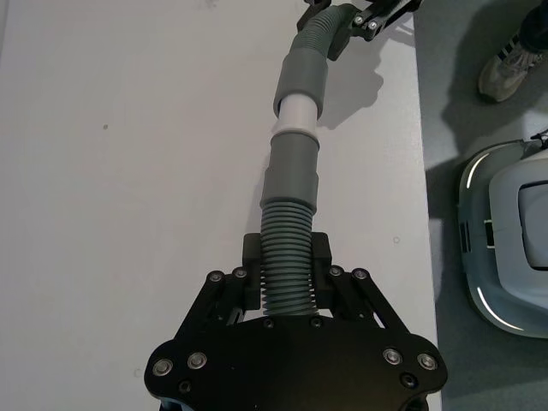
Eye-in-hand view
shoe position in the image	(x=514, y=64)
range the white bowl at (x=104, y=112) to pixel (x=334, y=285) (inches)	not in frame
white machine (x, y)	(x=514, y=240)
